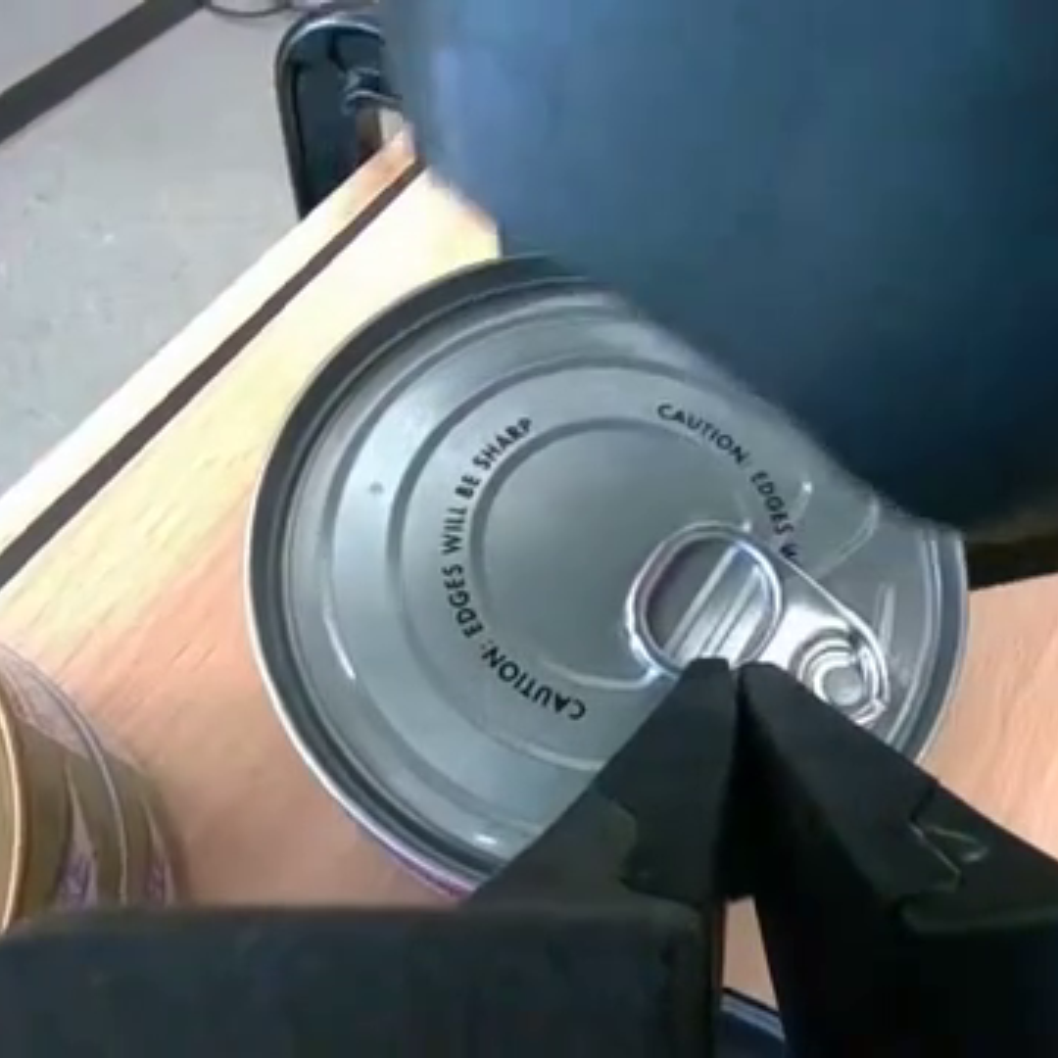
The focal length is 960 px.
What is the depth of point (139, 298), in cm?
109.4
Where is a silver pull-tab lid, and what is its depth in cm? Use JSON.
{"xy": [727, 603], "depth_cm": 13.1}
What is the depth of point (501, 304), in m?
0.143
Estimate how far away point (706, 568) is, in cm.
13.3
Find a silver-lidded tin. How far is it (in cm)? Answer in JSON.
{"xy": [556, 524], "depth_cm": 13.4}
